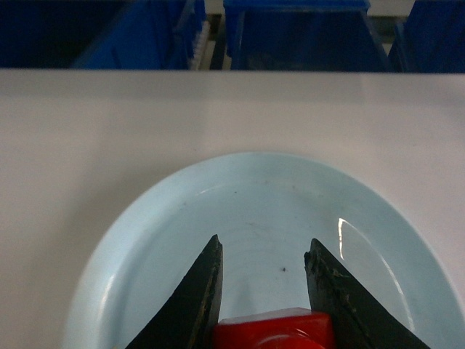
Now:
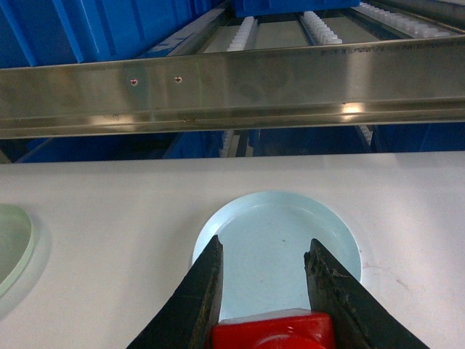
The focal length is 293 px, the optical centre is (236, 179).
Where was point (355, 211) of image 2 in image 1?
[428, 195]
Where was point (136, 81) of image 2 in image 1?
out of view
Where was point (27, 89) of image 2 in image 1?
out of view
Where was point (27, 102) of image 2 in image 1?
out of view
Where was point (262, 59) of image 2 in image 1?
out of view
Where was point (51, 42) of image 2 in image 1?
out of view
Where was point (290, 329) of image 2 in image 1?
on the gripper
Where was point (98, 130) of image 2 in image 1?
out of view
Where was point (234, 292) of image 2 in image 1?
out of view
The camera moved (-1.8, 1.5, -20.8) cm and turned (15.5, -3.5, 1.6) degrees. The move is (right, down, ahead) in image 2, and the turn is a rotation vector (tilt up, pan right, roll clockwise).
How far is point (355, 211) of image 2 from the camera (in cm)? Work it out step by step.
Match in image 1: (428, 195)
Lens distortion: small
Without the rotation = (428, 195) rotated by (-15.5, 3.5, -1.6) degrees = (467, 274)
Disparity in x = 467 - 355 = 112 px
Pixels from centre = 467 - 236 = 231 px
Depth = (focal length × move right - pixels from centre × move ahead) / disparity = (293 × (-1.8) - 231 × (-20.8)) / 112 = (-527.4 - (-4804.8)) / 112 = 4277.4 / 112 = 38.2 cm
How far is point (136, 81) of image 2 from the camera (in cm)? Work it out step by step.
Match in image 1: out of view, so can't triangulate
Depth ≈ 36.5 cm
